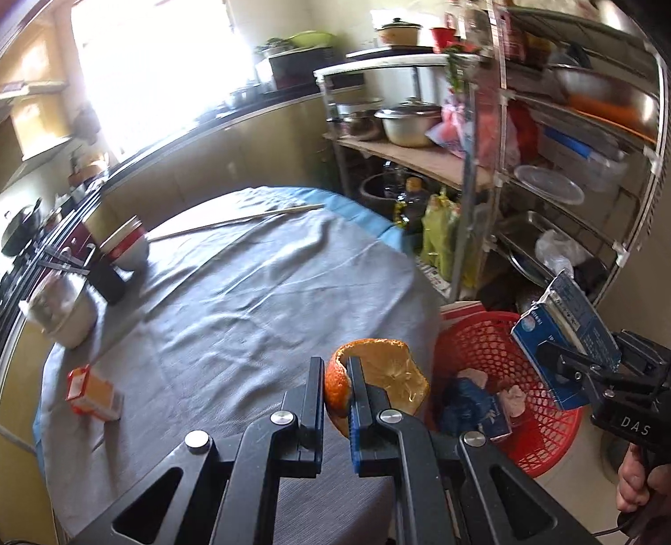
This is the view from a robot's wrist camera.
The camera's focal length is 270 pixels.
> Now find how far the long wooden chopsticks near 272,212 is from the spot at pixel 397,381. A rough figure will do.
approximately 498 mm
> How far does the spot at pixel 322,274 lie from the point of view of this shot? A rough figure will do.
approximately 391 mm
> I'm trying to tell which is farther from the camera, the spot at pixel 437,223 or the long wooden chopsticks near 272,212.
the spot at pixel 437,223
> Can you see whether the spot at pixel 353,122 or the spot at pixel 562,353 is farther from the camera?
the spot at pixel 353,122
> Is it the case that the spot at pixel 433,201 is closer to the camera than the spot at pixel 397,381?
no
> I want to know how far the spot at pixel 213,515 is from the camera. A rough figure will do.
approximately 46 mm
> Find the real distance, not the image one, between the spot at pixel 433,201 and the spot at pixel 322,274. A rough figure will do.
approximately 538 mm
